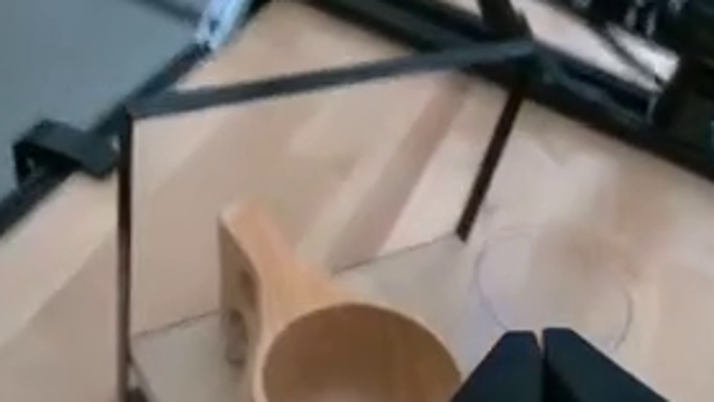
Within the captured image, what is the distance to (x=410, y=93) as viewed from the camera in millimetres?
659

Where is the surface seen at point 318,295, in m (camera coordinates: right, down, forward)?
(-0.015, 0.039, 0.346)

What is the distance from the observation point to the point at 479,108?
2.172 feet

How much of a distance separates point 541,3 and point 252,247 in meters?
0.543

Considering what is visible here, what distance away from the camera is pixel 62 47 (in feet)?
6.438

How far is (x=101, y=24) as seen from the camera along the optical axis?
2059mm

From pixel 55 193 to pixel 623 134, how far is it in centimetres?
43.1

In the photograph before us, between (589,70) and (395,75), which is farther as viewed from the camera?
(589,70)

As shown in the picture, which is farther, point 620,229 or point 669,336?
point 620,229

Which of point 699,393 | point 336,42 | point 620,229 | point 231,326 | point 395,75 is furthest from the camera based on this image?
point 336,42

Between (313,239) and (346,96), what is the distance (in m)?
0.157

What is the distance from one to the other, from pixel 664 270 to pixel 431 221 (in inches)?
6.79

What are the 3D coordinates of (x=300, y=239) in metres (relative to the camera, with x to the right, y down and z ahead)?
(-0.033, 0.024, 0.519)

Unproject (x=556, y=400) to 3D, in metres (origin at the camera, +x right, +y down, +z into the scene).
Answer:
(0.021, 0.021, 0.083)

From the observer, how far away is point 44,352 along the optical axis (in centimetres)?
42.9

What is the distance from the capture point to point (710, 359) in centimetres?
51.3

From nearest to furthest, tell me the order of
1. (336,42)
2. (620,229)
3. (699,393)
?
(699,393) → (620,229) → (336,42)

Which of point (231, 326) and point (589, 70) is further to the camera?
point (589, 70)

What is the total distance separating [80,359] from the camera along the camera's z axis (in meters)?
0.429

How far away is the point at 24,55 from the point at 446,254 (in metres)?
1.670

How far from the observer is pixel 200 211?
52.0cm

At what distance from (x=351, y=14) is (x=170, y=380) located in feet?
1.357

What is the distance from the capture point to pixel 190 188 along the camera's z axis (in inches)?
20.97
